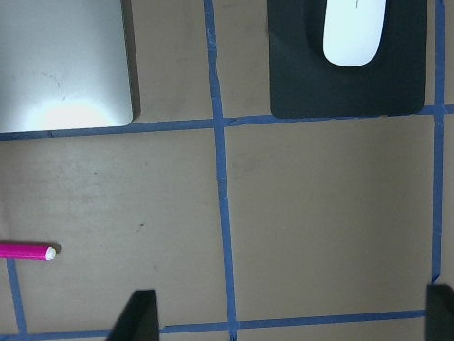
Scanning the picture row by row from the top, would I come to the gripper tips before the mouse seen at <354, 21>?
no
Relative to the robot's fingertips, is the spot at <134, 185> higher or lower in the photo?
higher
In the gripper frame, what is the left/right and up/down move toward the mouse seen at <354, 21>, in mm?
right 84, up 141
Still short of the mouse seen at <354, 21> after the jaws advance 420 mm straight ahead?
no
